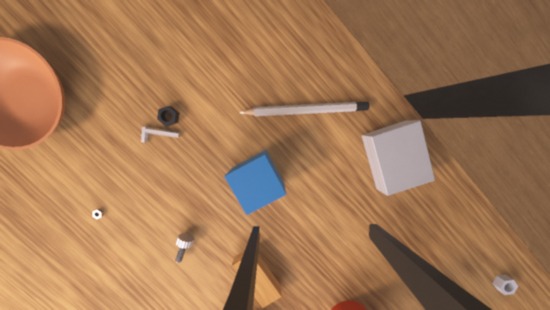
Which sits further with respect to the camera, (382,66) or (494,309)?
(382,66)

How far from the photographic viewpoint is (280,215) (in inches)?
10.82

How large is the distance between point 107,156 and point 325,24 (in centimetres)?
28.8

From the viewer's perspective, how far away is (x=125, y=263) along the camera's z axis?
28.2cm

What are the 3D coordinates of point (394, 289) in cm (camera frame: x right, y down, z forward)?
(15.2, 17.2, 29.0)

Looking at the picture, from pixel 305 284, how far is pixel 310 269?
22mm

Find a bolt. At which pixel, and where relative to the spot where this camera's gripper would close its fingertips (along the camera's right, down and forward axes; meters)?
[183,243], offset (-0.129, 0.054, 0.119)

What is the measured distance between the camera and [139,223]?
0.902ft

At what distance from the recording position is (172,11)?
0.795 ft

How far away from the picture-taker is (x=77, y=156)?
0.863ft

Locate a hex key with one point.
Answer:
(157, 132)

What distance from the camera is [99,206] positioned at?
27.1 cm

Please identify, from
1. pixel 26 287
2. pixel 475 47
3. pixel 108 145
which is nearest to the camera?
pixel 108 145

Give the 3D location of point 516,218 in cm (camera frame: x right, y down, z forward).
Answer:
(121.4, 31.8, 113.9)

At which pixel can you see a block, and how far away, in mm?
[256, 182], 222 mm

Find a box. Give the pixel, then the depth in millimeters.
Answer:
(399, 157), 239 millimeters

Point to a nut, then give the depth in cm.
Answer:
(96, 214), 27.1 cm

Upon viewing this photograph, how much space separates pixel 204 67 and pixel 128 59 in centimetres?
8.3

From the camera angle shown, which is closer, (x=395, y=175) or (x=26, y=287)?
(x=395, y=175)

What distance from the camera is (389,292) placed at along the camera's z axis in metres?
0.29

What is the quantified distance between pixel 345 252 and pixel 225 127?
21.2 centimetres

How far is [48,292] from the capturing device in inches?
11.28

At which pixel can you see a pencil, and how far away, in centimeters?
(308,108), 24.8 centimeters
